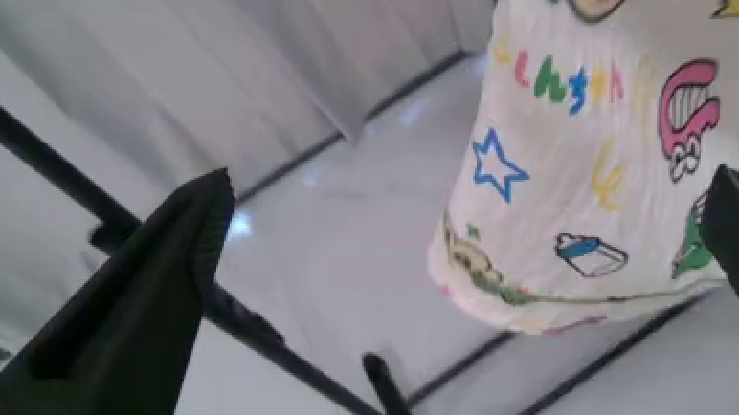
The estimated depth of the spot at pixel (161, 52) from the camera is 1.355 m.
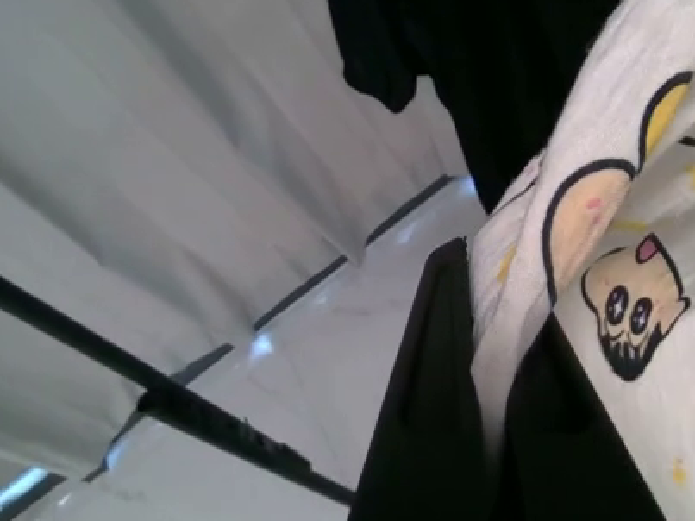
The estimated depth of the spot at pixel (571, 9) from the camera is 0.515 m.
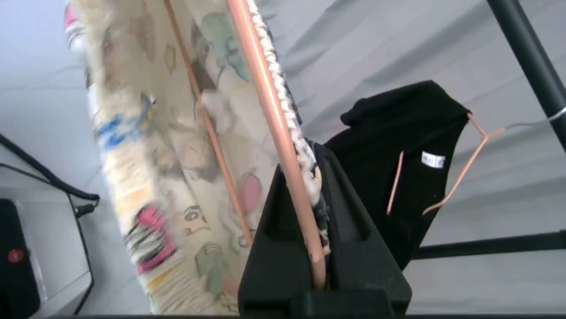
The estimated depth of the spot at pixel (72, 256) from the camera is 0.703 m.
